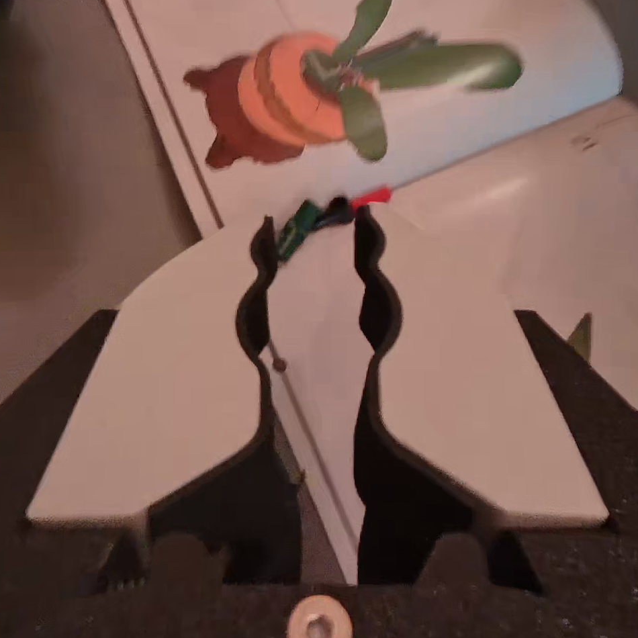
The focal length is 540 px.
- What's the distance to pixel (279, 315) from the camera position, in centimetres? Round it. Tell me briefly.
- 20 cm.
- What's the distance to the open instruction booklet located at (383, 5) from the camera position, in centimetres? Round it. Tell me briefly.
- 21 cm.
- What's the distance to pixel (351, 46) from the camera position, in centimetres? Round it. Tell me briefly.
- 21 cm.
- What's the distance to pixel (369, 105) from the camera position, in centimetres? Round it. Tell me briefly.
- 20 cm.
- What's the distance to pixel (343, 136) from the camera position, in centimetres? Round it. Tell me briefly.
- 20 cm.
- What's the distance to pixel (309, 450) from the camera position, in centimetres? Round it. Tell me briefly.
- 19 cm.
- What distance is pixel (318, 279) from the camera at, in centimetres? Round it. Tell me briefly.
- Maybe 20 cm.
